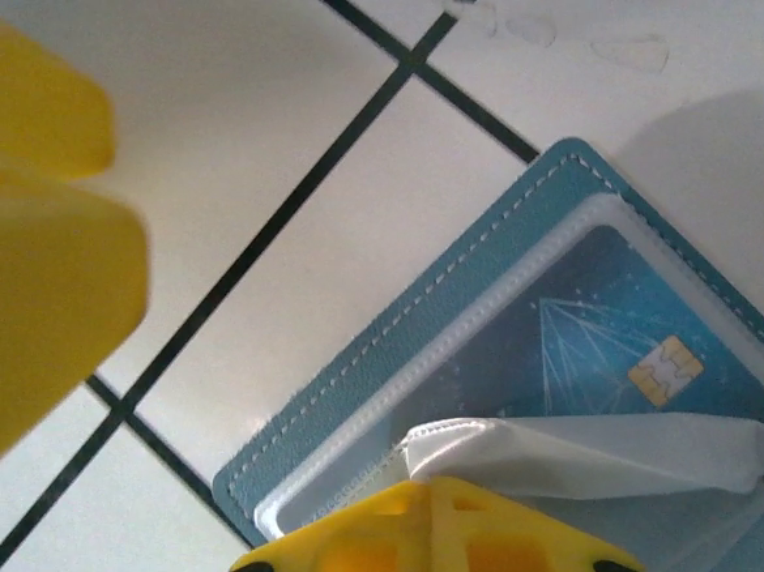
Toward which side of the frame must the blue credit card seen at (604, 342) be moved to get to the teal card holder seen at (392, 342)? Say left or right. -> left
Which vertical direction in the image leads the gripper away from the teal card holder seen at (392, 342)? -> down
Quick check: if the gripper pushes 1cm straight ahead, do the fingertips stop short of the teal card holder seen at (392, 342)? Yes or no? -> yes
